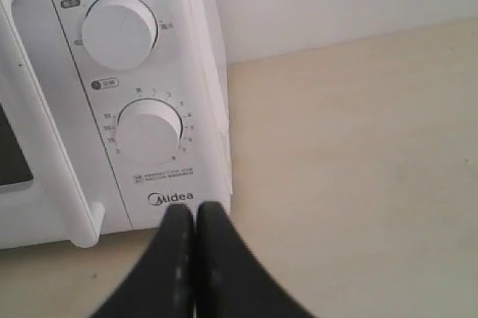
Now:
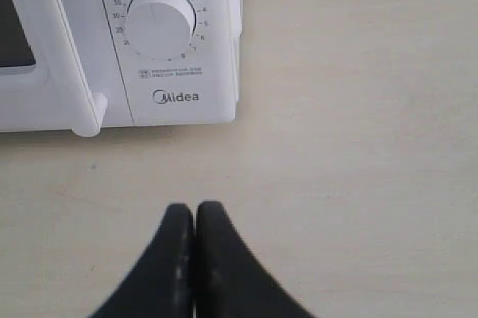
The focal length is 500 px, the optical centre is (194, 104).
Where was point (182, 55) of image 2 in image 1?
[172, 157]
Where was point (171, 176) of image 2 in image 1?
hidden
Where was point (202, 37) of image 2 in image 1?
[190, 139]
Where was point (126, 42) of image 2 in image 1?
[118, 151]
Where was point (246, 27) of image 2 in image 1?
[235, 119]
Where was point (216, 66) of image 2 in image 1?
[205, 165]
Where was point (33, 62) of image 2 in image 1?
[30, 178]
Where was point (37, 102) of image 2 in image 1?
[36, 216]
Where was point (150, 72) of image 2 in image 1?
[143, 177]
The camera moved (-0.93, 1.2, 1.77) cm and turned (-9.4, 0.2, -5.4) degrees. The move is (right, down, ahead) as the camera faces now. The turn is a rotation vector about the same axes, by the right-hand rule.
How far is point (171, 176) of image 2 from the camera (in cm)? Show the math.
In image 1: hidden, so can't triangulate
Estimated depth ≈ 37.4 cm
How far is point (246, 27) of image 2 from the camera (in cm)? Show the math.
In image 1: (235, 119)
Lens distortion: small
Corrected for the turn = (235, 119) rotated by (9.4, -0.2, 5.4) degrees = (236, 40)
Parallax in y = 40 − 27 = 13 px
Pixels from centre = 40 − 104 = -64 px
Depth = (focal length × move down − pixels from centre × move ahead) / parallax = (500 × 1.2 − (-64) × 1.77) / 13 = (600 − (-113.28)) / 13 = 713.28 / 13 = 54.9 cm
